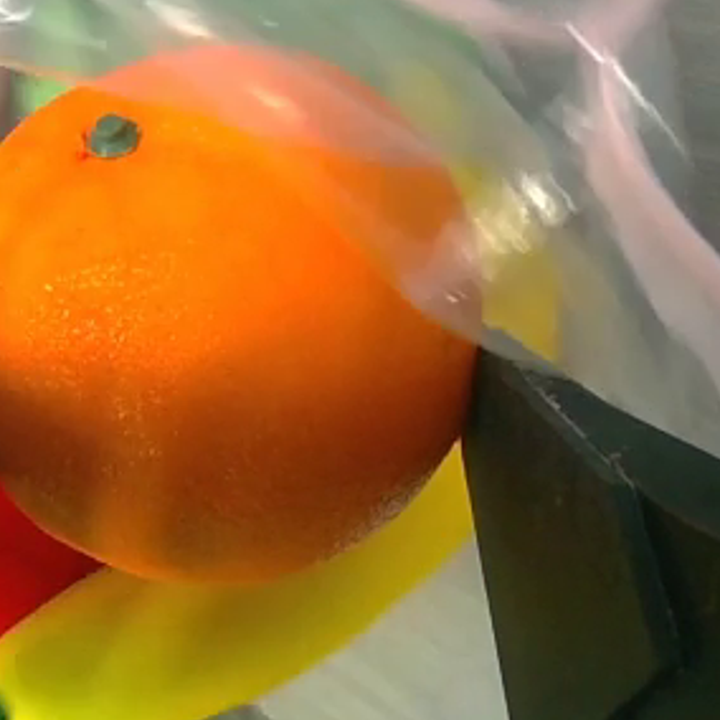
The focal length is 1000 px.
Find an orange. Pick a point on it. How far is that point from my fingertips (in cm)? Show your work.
Where the fingertips would meet: at (223, 347), depth ≈ 14.9 cm
Orange: at (206, 394), depth ≈ 10.9 cm
Ahead = object depth − fingertip depth = 10.9 − 14.9 = -4.0 cm
Right of the fingertips ≈ -0.1 cm
Down from the fingertips ≈ 0.0 cm
Straight-line distance = √(ahead² + right² + down²) = √((-4.0)² + (-0.1)² + 0.0²) = 4.0 cm
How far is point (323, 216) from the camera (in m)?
0.114
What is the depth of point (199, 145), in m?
0.118
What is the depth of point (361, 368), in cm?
11.2
